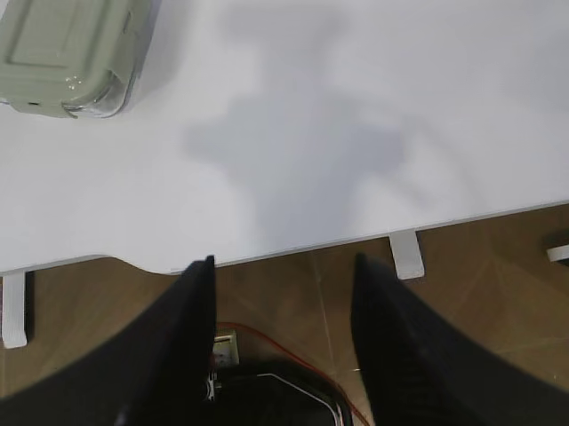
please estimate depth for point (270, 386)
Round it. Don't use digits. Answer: One hundred three centimetres
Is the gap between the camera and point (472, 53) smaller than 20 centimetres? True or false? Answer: False
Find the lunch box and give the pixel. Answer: (67, 54)
